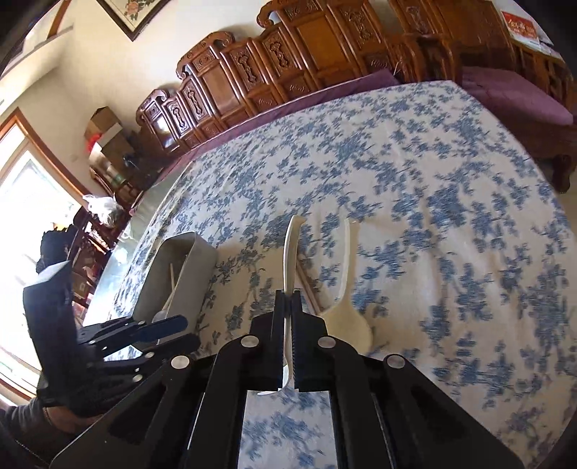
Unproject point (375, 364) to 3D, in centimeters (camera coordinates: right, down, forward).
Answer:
(3.4, 4.6, 7.1)

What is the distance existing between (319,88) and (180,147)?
1.214 metres

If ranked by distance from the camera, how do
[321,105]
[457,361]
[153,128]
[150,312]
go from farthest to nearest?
[153,128]
[321,105]
[150,312]
[457,361]

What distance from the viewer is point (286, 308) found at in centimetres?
10.9

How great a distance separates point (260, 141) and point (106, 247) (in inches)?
63.30

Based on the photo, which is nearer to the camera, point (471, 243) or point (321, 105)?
point (471, 243)

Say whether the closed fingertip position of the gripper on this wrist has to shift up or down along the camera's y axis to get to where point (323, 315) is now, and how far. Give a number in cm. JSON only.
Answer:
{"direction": "down", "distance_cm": 3.3}

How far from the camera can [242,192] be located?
43.0 cm

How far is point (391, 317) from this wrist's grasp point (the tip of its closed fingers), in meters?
0.112

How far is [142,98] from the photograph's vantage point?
4.252ft

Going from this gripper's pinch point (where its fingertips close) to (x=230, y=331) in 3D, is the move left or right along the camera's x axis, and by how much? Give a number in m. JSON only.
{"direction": "left", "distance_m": 0.073}

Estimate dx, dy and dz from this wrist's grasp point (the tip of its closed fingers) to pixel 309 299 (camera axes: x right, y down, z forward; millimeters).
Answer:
(23, 24, 104)

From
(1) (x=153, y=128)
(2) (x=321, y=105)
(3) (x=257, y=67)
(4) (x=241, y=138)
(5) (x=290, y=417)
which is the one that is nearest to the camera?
(5) (x=290, y=417)

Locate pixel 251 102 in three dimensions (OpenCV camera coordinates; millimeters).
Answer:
(-219, -873, 1167)

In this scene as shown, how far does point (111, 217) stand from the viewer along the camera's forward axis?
5.011ft

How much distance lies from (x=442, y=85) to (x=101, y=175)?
242.2cm

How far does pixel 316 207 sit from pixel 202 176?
18.25 inches

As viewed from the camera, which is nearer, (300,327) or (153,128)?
(300,327)

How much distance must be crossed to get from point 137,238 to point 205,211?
0.403 meters

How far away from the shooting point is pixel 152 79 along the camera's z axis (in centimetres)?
114.8

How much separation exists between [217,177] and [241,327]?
17.06 inches

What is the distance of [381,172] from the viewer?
0.945ft

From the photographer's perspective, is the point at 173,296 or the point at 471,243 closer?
the point at 471,243

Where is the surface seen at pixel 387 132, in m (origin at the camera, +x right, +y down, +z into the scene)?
(0.180, -0.198, 0.334)

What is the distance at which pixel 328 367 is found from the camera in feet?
0.228

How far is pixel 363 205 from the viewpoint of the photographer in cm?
27.0

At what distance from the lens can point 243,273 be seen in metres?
0.304
